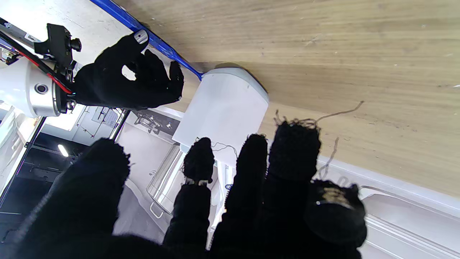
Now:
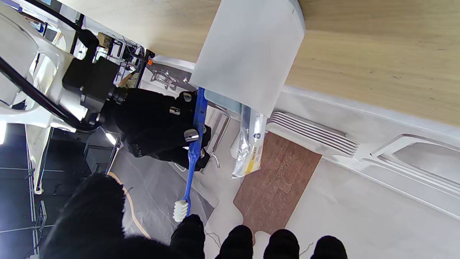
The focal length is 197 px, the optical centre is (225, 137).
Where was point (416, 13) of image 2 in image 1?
[346, 99]
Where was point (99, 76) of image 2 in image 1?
moved
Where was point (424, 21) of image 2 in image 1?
[353, 104]
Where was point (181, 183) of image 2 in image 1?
[155, 232]
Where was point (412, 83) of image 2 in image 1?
[359, 144]
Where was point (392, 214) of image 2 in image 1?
out of view
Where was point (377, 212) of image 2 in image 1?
out of view
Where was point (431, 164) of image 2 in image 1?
[389, 214]
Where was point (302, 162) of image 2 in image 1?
hidden
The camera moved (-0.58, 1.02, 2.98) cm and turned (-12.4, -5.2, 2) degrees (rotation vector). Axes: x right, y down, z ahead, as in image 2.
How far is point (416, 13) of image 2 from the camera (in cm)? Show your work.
Match in image 1: (346, 99)
Lens distortion: too large to triangulate
Depth ≈ 14.7 cm
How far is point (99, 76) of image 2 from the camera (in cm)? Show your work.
Match in image 1: it moved, so can't triangulate
Depth ≈ 17.3 cm
